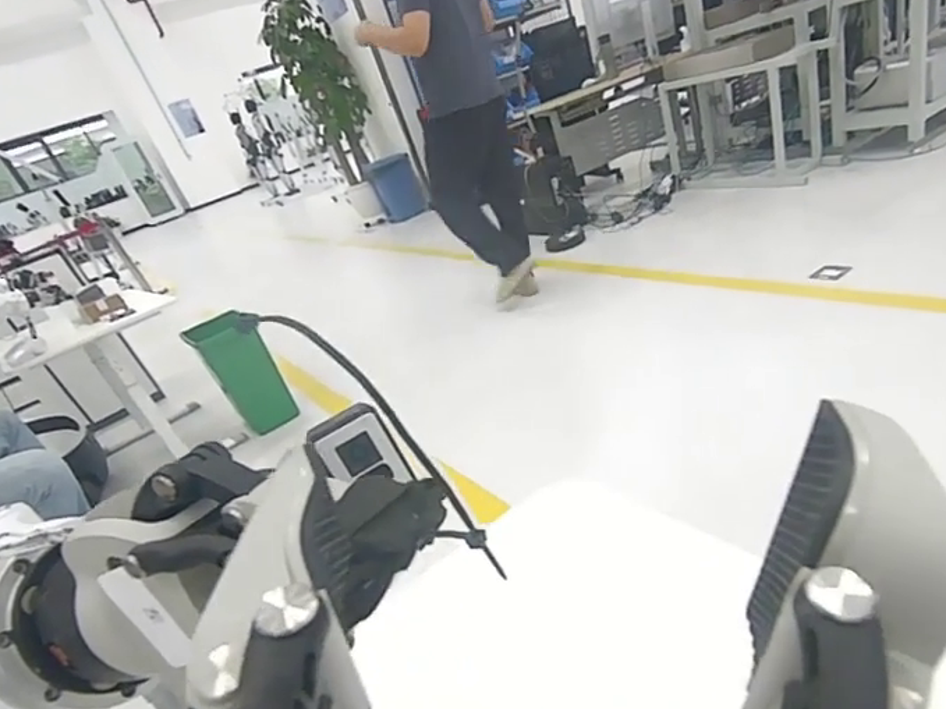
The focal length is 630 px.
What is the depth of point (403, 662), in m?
0.502
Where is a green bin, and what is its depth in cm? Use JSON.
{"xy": [251, 383], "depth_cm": 250.4}
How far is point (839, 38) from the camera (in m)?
3.282
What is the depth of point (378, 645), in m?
0.527
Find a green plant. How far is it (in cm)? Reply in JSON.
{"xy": [301, 41], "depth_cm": 472.2}
